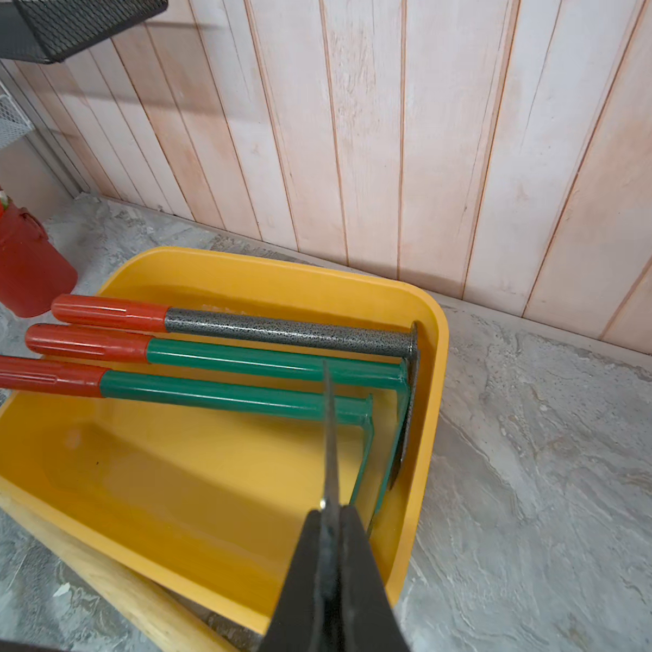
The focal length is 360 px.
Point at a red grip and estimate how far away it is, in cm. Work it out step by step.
Position in the image: (92, 311)
Endpoints: (52, 306), (165, 318)
Apparent span = sqrt((165 - 52)^2 + (318 - 306)^2) = 114 px
Physical span ≈ 10.8 cm
Distance from the camera = focal length * physical span / apparent span = 360 * 10.8 / 114 = 34.1 cm
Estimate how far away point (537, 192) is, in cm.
30.3
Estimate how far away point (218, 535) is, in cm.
29.4
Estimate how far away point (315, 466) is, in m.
0.311
